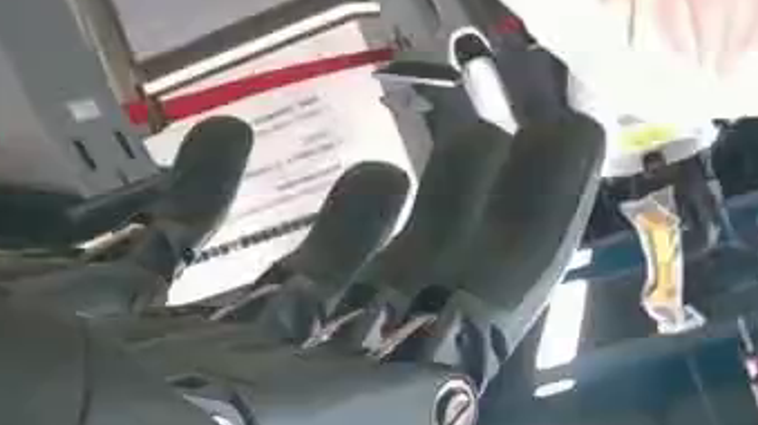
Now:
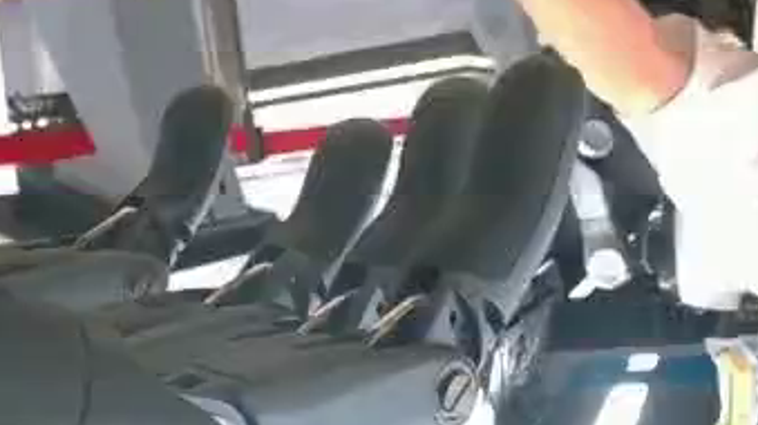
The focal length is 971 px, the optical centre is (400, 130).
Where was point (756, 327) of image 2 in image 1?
[663, 183]
